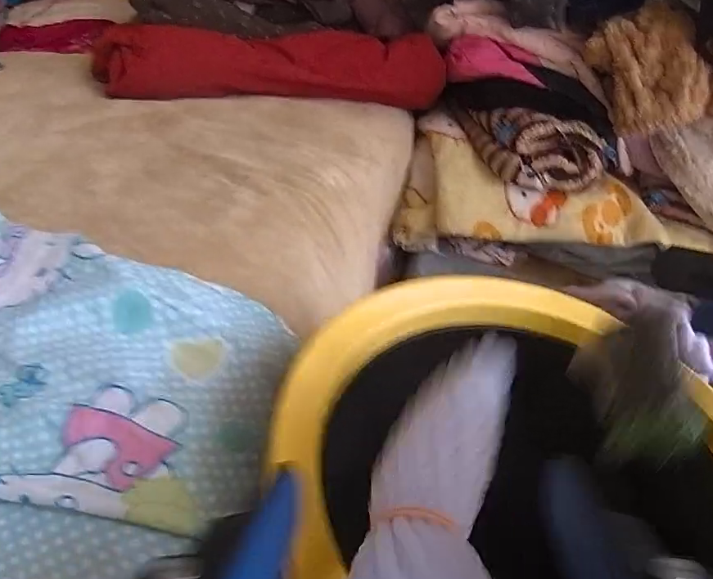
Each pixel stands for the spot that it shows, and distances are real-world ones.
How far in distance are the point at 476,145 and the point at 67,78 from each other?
0.676 meters

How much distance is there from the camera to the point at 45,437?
175 mm

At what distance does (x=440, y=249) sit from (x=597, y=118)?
31.9 centimetres

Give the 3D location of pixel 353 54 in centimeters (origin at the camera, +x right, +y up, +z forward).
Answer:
(-1.3, 34.2, 67.7)

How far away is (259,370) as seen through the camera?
24.6 centimetres

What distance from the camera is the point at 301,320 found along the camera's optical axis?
32.7cm

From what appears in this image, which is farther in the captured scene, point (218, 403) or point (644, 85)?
point (644, 85)

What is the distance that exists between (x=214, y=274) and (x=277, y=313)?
4.7 cm

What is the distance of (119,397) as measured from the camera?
0.200 meters

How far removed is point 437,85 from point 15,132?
1.992 ft

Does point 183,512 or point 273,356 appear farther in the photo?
point 273,356

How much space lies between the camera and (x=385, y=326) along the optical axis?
0.248 meters

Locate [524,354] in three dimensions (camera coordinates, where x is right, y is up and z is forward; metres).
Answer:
(0.103, -0.039, 0.296)

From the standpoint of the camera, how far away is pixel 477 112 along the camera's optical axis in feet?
2.404

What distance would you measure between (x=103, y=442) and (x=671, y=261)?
23.6 centimetres

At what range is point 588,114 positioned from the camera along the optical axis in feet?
2.201

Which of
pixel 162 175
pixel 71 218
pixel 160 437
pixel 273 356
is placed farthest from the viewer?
pixel 162 175

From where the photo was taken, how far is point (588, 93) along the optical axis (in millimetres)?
674

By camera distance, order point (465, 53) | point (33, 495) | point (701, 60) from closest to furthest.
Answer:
point (33, 495), point (701, 60), point (465, 53)

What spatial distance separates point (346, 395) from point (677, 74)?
65.5cm

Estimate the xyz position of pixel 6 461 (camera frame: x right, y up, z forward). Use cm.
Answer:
(-14.8, -6.4, 16.2)

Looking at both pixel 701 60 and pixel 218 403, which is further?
pixel 701 60

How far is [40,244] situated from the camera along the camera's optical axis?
0.849 feet
